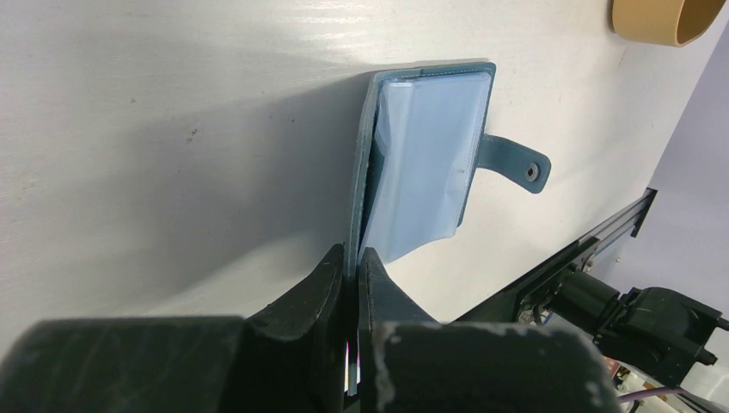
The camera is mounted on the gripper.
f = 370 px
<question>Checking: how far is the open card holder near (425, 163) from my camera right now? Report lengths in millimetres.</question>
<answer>around 183 millimetres</answer>
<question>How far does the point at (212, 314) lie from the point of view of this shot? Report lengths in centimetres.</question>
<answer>around 15.8 centimetres</answer>
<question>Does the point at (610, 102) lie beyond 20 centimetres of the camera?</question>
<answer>yes</answer>
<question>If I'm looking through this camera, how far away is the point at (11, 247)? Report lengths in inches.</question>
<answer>around 4.0 inches</answer>
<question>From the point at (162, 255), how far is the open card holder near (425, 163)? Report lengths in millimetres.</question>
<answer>around 120 millimetres</answer>
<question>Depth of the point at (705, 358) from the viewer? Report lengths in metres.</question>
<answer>around 0.334 metres</answer>
